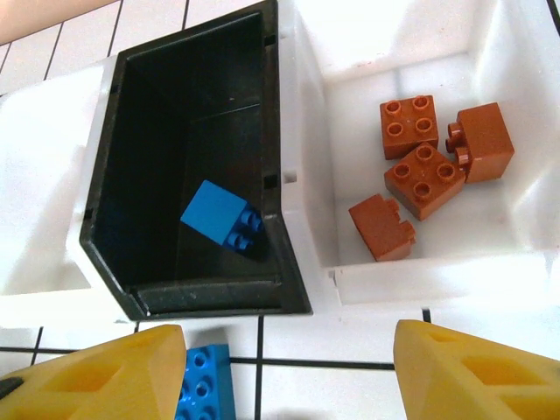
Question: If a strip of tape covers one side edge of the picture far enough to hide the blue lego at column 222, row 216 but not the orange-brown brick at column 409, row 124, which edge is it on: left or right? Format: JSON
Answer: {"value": "left"}

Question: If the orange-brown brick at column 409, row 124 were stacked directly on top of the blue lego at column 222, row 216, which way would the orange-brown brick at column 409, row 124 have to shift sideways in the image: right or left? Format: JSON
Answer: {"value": "left"}

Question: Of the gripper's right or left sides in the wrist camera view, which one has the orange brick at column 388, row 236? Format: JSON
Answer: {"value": "right"}

